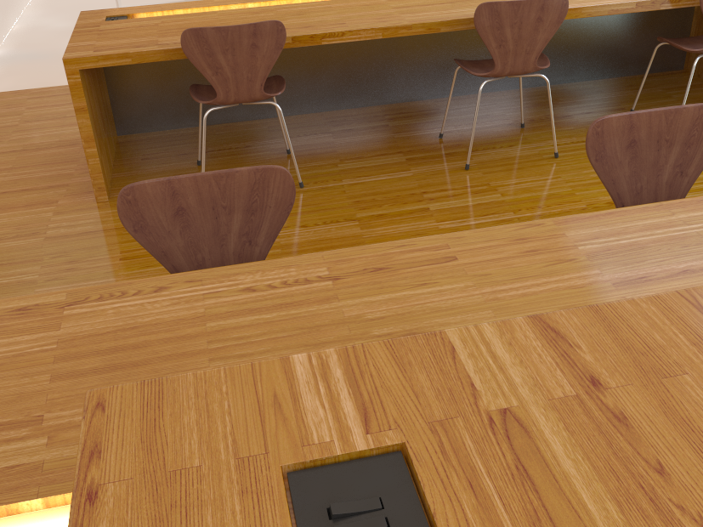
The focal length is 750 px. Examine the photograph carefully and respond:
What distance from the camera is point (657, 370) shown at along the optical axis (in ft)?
2.02

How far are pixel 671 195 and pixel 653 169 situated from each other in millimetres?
92

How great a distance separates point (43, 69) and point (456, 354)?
691 centimetres

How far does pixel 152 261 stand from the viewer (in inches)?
105

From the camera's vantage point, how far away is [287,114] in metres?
3.83

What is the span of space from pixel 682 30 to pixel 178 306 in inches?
145

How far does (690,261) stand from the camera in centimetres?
144

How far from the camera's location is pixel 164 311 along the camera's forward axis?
4.49ft

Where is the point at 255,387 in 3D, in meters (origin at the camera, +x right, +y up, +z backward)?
(-0.08, -0.10, -0.62)

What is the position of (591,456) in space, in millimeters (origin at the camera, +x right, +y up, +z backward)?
(170, -137, -540)

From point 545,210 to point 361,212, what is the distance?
703 mm

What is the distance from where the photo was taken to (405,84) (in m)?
3.88

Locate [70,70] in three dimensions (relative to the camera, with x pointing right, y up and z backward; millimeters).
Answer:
(-1053, 720, -2795)

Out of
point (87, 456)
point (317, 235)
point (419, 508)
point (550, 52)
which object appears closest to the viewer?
point (419, 508)

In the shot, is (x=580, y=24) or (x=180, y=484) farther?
(x=580, y=24)

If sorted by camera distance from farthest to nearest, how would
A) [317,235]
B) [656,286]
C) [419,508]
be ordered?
[317,235], [656,286], [419,508]

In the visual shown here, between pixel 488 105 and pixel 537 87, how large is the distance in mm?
385

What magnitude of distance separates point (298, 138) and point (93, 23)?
1.03 m

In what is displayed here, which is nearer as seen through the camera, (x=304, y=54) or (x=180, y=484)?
(x=180, y=484)

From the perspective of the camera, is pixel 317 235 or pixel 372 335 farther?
pixel 317 235

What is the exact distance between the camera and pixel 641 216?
1.59 metres

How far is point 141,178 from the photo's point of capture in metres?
3.27

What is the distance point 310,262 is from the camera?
4.89 ft
